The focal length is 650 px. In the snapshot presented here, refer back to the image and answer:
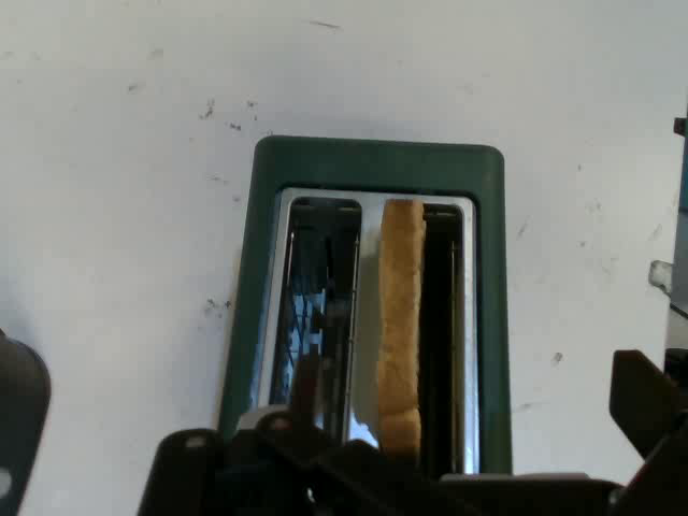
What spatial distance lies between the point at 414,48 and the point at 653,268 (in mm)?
246

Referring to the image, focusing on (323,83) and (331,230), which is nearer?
(331,230)

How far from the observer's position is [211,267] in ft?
1.490

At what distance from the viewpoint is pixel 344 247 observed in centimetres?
34.8

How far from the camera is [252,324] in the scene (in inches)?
11.05

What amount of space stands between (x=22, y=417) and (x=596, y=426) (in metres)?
0.353

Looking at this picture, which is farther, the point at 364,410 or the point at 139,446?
the point at 139,446

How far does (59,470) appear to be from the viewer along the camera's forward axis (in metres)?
0.405

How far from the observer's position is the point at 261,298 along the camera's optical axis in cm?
28.6

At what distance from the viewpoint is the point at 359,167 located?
308mm

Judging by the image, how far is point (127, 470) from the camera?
1.331 ft

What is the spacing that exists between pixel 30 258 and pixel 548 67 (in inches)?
16.27

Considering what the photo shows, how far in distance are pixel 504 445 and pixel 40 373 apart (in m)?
0.302

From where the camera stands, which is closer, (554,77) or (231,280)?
(231,280)

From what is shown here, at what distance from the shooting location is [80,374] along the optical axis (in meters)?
0.427

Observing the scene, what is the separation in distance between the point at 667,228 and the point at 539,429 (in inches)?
6.95

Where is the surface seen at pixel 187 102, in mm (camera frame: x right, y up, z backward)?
(-121, 119, -503)

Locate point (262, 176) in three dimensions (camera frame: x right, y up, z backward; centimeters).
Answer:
(-3.9, 3.8, -30.9)

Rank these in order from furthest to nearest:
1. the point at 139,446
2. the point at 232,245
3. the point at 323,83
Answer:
the point at 323,83, the point at 232,245, the point at 139,446

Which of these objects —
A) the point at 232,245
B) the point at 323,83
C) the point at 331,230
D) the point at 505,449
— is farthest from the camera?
the point at 323,83

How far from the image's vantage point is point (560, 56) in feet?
1.714

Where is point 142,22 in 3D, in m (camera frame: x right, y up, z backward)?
(-0.163, 0.190, -0.530)

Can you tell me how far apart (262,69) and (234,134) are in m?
0.063
